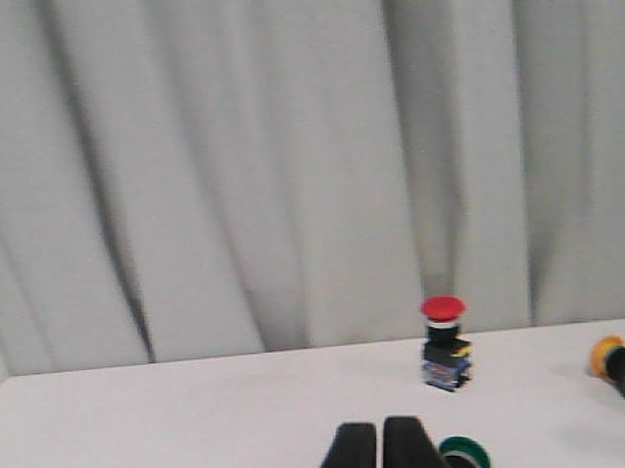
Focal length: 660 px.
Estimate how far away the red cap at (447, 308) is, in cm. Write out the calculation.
Physical size ≈ 3.5 cm
Edges: (421, 308), (463, 308)
Apparent size = 463 - 421 = 42 px
Depth = focal length * physical size / apparent size = 660 * 3.5 / 42 = 55.0 cm
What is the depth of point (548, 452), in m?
0.48
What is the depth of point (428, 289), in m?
0.68
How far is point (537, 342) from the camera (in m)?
0.65
